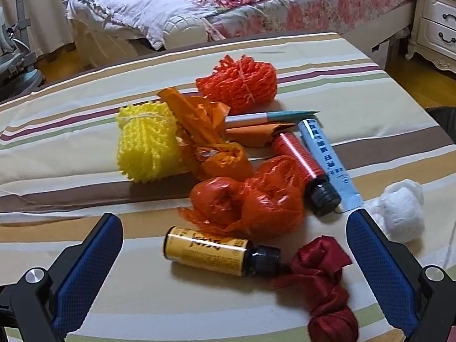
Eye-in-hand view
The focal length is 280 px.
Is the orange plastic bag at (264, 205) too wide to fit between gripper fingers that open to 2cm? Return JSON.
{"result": true}
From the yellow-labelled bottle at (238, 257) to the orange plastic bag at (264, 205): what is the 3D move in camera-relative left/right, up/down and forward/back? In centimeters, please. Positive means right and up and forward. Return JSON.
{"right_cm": 1.5, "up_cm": 3.0, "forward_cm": 0.4}
